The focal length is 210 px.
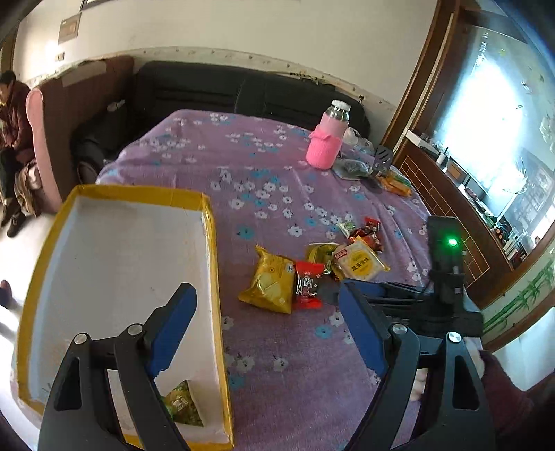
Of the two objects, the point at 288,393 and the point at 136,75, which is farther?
the point at 136,75

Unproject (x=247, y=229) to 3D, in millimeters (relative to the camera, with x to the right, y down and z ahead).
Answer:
(-30, 3, 332)

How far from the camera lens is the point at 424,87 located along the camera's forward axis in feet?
3.425

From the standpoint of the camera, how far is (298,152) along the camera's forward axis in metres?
0.575

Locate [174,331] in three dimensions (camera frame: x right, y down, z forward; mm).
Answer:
(-42, 47, 82)

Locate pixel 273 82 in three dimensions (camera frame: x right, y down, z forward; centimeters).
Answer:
(4.1, -101.9, 125.3)

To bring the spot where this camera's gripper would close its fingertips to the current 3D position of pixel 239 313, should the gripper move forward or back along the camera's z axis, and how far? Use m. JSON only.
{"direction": "forward", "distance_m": 0.107}

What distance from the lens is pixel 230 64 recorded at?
1.266m

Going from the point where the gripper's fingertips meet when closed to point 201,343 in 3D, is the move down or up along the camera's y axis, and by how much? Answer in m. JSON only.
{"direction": "down", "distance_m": 0.089}

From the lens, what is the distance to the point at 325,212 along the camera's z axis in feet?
1.365

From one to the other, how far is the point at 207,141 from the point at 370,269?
0.460 m

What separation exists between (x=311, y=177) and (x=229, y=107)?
113.5 centimetres

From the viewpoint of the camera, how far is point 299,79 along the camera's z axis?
1.351 meters

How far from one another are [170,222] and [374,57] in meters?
1.963

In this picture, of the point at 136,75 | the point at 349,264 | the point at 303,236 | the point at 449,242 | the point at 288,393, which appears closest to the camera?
the point at 449,242

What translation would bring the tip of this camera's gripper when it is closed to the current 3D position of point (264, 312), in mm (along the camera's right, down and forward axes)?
(-3, 69, 117)

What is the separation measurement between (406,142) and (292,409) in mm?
1688

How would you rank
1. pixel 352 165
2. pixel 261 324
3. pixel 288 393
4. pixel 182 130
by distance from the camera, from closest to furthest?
pixel 288 393, pixel 261 324, pixel 182 130, pixel 352 165

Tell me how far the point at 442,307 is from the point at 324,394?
0.161m

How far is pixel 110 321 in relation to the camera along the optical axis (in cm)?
17.1

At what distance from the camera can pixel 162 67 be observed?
1.069 meters

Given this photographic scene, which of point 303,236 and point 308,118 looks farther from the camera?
point 308,118

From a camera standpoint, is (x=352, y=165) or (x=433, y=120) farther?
(x=433, y=120)

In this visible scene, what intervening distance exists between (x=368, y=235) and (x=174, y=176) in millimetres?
363

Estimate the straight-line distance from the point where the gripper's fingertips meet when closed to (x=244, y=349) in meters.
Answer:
0.129

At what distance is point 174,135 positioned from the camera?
18.46 inches

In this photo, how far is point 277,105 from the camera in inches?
52.47
